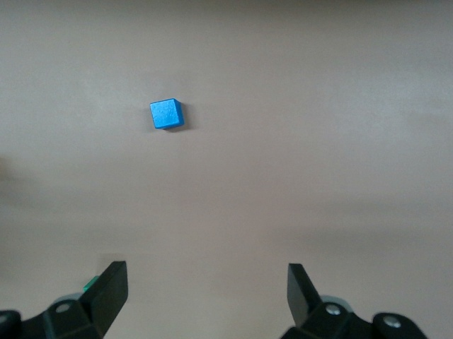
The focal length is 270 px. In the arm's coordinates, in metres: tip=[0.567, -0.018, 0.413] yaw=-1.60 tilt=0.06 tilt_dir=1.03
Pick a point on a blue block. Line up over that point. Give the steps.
Blue block: at (165, 111)
Where the gripper would land: (230, 181)
Offset right in the image: about -0.120 m
Offset up in the image: about 0.142 m
Image right, in the arm's axes = (cos(yaw), sin(yaw)) = (cos(-1.60), sin(-1.60)) = (-0.029, -1.000)
Image up, in the arm's axes = (-sin(yaw), cos(yaw)) = (1.000, -0.029)
Move = offset right * image right + offset up * image up = -0.120 * (-0.029, -1.000) + 0.142 * (1.000, -0.029) = (0.145, 0.116) m
New position = tip + move = (0.567, -0.018) + (0.145, 0.116) = (0.712, 0.098) m
Distance to move = sqrt(0.145^2 + 0.116^2) = 0.186 m
Already lined up (within 0.02 m)? 0.186 >= 0.02, so no
